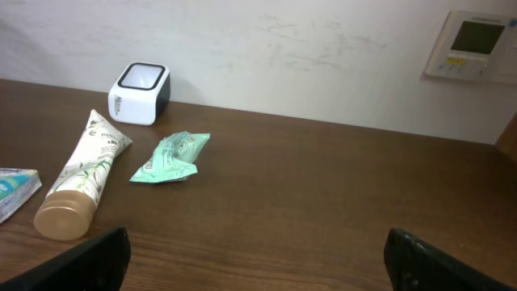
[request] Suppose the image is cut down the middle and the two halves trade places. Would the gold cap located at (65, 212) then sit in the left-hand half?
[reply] no
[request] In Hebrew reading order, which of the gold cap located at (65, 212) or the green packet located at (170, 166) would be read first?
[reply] the green packet
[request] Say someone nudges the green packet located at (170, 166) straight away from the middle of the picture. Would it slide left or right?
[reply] left
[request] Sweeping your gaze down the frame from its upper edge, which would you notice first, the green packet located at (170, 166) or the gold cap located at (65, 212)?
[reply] the green packet
